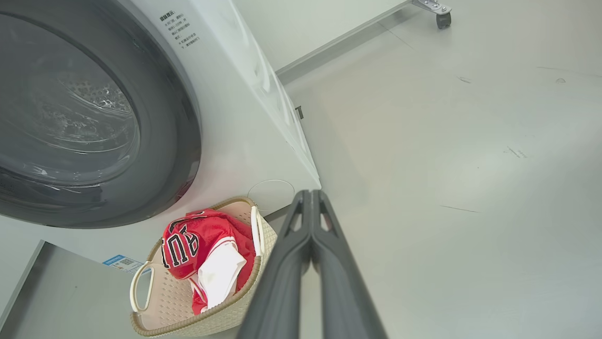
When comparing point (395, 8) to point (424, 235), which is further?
point (395, 8)

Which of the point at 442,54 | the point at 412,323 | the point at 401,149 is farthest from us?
the point at 442,54

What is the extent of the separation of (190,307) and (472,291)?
1.627 feet

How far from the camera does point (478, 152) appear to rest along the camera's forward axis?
1.749 ft

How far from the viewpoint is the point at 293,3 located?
2.783 feet

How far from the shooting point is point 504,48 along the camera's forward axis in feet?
2.29

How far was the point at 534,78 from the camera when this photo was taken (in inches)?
23.21

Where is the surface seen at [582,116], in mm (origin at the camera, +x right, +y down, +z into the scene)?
(544, -103, 477)

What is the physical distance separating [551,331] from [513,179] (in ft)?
0.83

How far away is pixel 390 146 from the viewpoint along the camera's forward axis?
0.66m

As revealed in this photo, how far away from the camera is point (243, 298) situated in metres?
0.40

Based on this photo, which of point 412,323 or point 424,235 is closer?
point 412,323

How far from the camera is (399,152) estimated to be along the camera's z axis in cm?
62.9

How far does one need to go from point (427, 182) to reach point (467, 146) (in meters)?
0.12

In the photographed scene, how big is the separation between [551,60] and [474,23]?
0.31m

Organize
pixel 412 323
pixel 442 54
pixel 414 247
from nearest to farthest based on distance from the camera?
pixel 412 323 → pixel 414 247 → pixel 442 54

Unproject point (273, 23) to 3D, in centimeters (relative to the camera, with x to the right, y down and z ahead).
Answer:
(-9.3, -49.0, 87.5)

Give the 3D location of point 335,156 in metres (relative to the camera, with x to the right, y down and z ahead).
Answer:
(0.097, -0.035, 0.721)

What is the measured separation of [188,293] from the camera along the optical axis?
1.687 feet

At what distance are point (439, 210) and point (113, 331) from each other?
0.89m

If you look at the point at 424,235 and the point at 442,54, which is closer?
the point at 424,235

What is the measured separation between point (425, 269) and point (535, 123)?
0.38 meters

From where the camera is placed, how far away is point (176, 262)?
44.2cm
